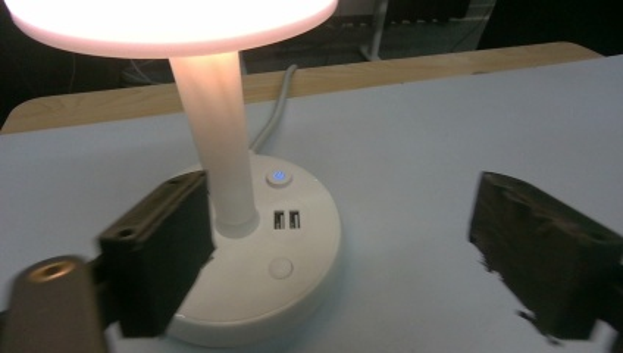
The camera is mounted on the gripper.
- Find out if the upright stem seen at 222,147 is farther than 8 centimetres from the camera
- Yes.
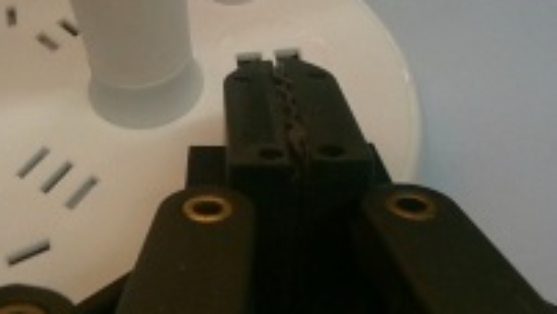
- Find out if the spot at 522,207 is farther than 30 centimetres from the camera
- No.
